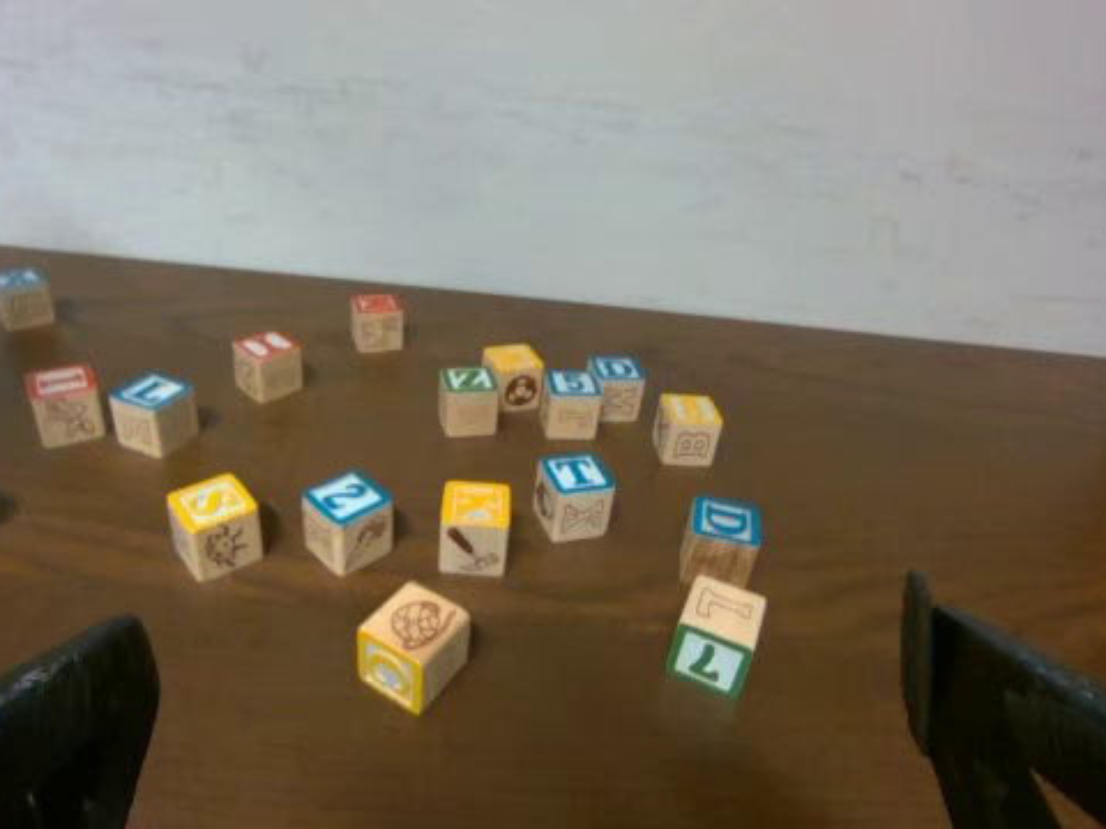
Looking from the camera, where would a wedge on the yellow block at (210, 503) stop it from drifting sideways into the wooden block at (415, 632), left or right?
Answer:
right
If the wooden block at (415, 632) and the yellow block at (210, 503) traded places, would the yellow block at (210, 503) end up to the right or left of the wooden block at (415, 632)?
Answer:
right
